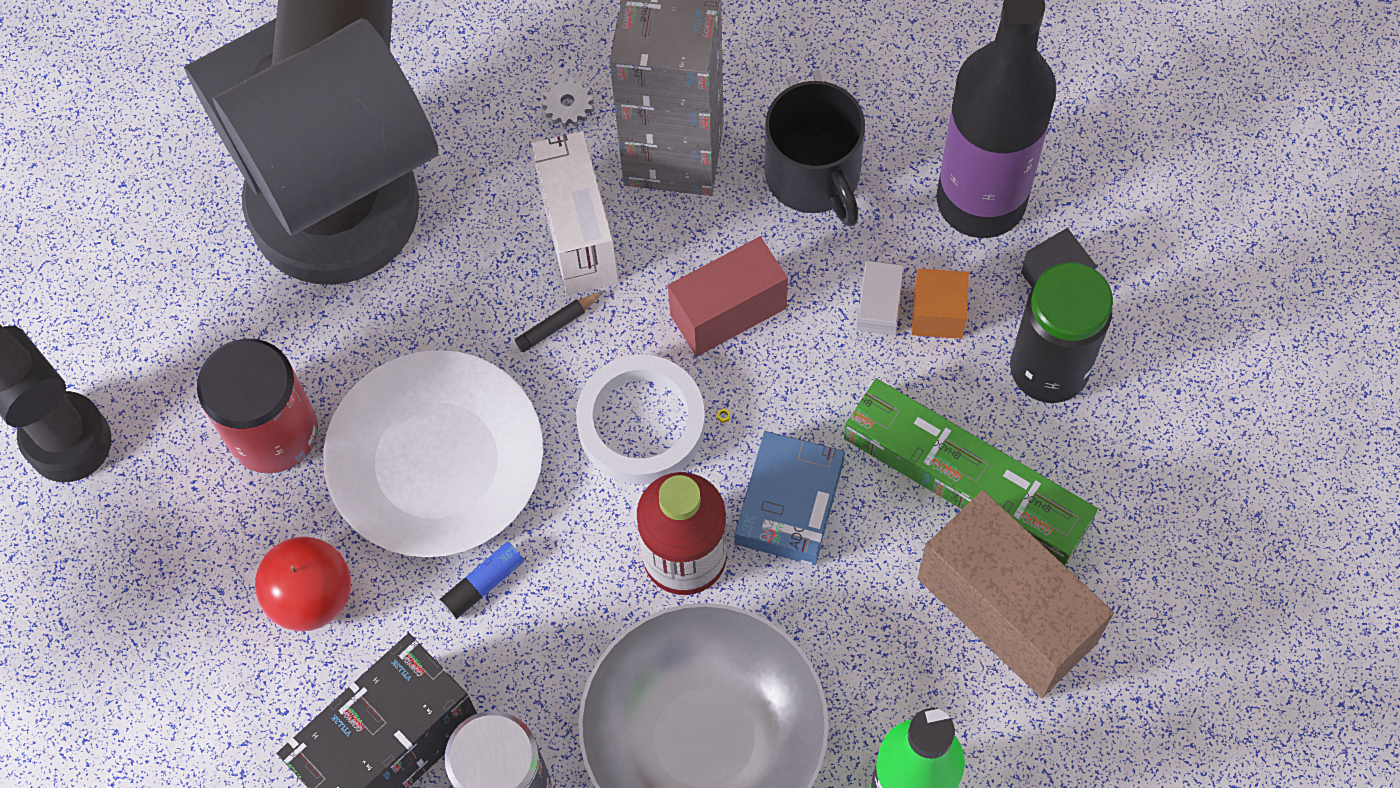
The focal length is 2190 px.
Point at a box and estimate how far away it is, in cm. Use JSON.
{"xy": [1013, 593], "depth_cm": 161.5}
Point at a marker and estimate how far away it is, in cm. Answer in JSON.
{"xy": [555, 322], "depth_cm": 178.7}
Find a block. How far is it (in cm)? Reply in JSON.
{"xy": [880, 297], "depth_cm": 177.6}
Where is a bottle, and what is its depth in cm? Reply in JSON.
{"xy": [997, 127], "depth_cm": 164.7}
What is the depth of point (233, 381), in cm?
166.8
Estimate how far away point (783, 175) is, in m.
1.789
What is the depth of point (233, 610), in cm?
171.6
